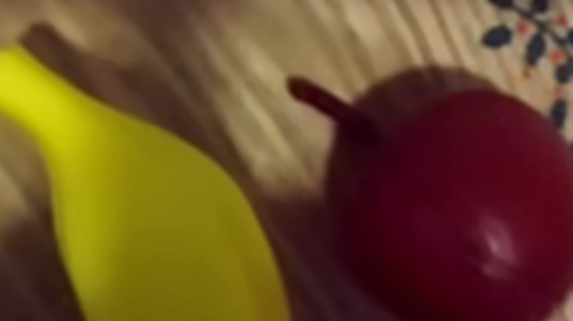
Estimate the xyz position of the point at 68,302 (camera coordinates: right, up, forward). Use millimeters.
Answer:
(-45, -29, 150)

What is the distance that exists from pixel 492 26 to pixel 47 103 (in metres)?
0.092

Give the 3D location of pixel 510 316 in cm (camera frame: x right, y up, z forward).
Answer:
(4.1, -2.7, 12.9)

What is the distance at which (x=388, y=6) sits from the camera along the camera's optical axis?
15.3cm

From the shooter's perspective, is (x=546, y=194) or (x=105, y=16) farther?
(x=105, y=16)

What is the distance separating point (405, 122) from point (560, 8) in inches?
2.20

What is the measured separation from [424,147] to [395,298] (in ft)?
0.095

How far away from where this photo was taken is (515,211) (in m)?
0.122

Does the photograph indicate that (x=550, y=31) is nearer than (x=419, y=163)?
No

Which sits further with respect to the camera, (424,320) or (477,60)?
(477,60)

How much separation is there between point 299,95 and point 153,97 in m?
0.029

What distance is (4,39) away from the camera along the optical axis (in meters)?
0.141

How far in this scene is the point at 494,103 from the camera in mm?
129

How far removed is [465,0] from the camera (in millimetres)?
154

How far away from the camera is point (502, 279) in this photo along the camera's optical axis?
0.125 m

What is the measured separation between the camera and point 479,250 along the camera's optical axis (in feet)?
0.406

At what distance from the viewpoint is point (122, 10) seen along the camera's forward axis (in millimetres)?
145

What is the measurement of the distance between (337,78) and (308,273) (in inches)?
1.63

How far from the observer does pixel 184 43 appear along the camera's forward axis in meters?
0.148

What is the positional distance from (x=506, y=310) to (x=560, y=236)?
16 mm

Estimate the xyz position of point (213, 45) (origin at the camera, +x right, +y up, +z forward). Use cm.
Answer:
(-1.4, 2.3, 14.9)
